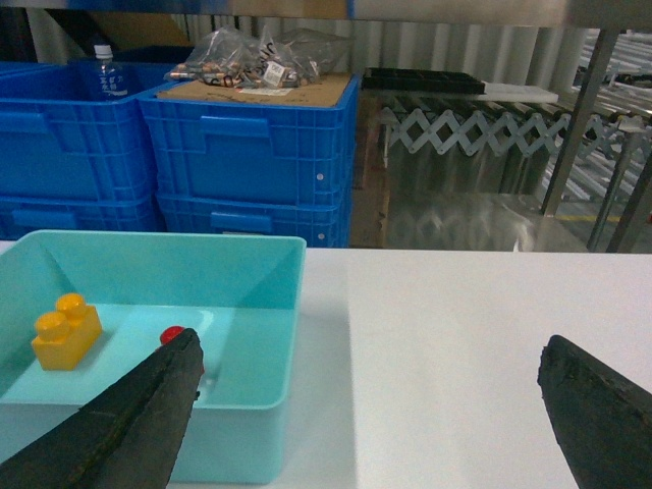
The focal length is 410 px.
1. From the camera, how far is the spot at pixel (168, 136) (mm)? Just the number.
639
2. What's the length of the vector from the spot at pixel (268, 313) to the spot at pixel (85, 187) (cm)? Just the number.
39.3
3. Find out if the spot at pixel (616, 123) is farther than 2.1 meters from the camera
no
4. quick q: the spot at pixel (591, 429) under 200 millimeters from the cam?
yes
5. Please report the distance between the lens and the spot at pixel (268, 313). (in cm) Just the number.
49.7
